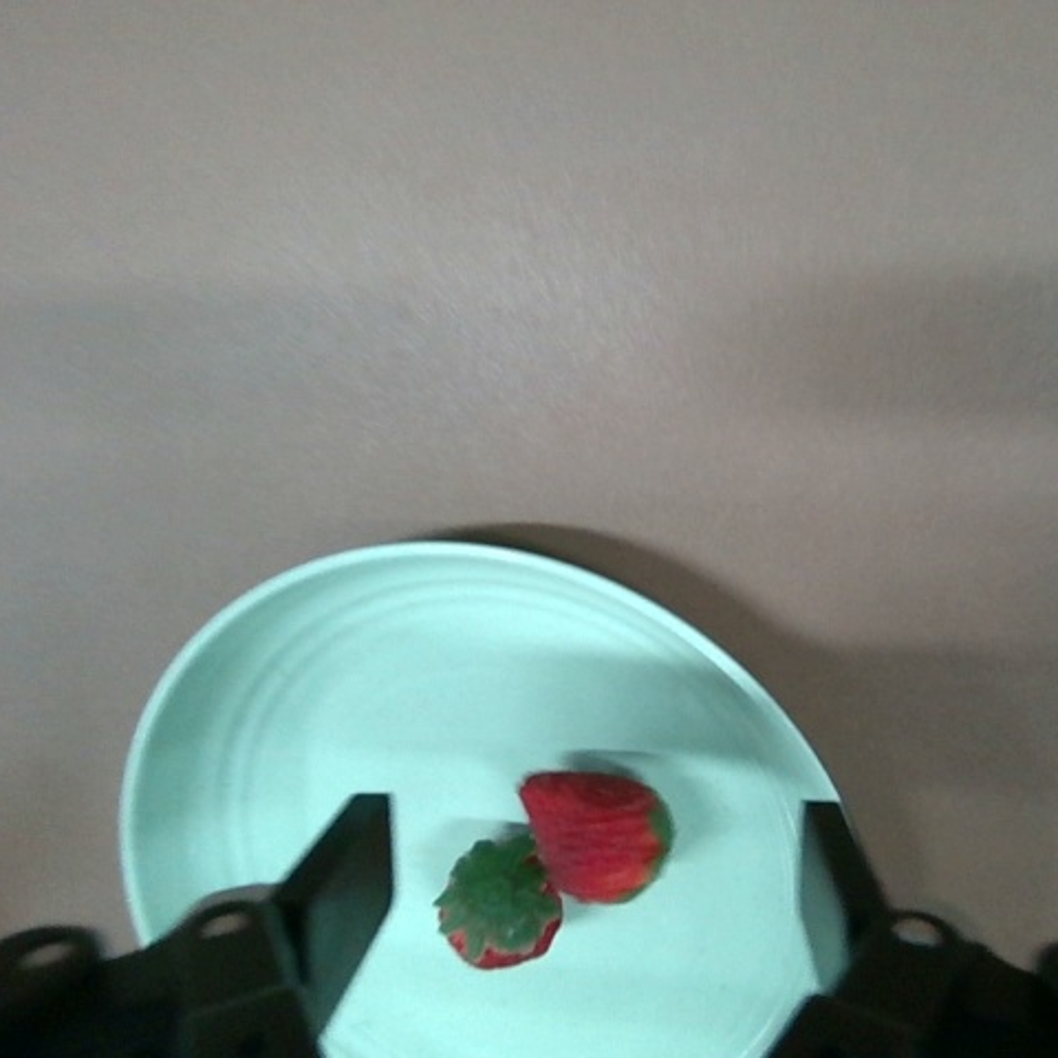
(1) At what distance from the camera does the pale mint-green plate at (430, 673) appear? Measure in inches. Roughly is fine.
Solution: 9 inches
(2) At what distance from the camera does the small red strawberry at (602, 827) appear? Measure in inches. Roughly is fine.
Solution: 8 inches
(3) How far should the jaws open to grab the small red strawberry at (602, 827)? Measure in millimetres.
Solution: 33 millimetres
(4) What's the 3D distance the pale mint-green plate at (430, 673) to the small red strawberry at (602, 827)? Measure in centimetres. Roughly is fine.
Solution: 6 centimetres
